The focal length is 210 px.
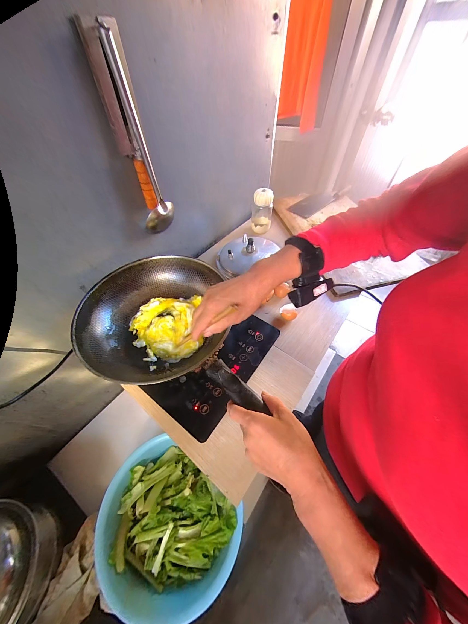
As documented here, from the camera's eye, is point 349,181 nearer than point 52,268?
No

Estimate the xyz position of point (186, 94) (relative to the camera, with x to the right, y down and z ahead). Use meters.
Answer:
(-0.117, -0.538, 0.522)

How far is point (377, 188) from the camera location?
158.6 centimetres

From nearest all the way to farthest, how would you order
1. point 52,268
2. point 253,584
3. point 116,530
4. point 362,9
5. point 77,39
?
1. point 77,39
2. point 52,268
3. point 116,530
4. point 253,584
5. point 362,9

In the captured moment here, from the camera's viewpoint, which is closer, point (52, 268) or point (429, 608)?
point (429, 608)

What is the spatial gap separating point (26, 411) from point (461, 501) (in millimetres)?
752

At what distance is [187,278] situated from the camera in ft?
1.79

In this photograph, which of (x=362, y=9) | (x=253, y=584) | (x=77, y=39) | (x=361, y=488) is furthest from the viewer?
(x=362, y=9)

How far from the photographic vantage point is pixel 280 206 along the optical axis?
2.967 feet

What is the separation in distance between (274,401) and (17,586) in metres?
0.63

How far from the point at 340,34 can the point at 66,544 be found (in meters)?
2.33

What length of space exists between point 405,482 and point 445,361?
0.307 ft

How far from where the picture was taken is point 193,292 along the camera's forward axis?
1.772ft

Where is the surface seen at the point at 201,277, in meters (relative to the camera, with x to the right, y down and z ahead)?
(-0.083, -0.087, 0.534)

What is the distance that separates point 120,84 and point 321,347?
0.64 meters

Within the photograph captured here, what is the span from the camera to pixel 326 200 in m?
0.93

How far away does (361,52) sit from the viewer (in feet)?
4.12

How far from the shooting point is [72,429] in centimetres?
65.5

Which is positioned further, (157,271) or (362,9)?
(362,9)

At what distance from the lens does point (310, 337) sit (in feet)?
1.79

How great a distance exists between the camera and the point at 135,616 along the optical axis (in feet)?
1.31

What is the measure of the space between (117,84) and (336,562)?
2.216 ft

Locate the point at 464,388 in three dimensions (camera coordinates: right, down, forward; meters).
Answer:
(0.149, 0.050, 0.137)
